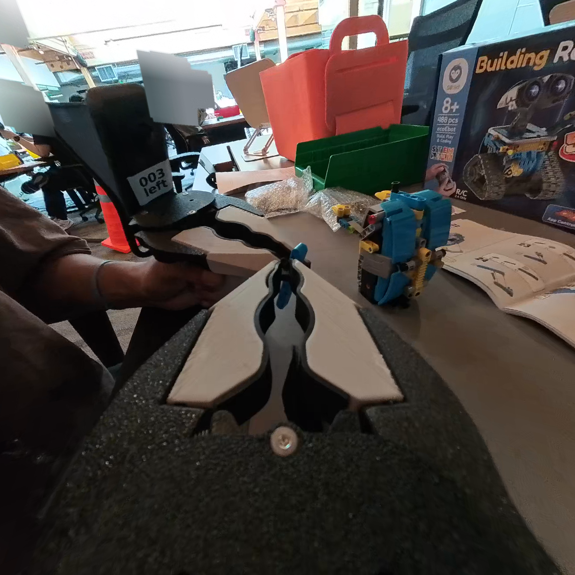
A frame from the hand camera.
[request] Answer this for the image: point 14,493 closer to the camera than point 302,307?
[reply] No
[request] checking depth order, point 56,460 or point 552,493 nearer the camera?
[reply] point 552,493
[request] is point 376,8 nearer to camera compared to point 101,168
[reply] No
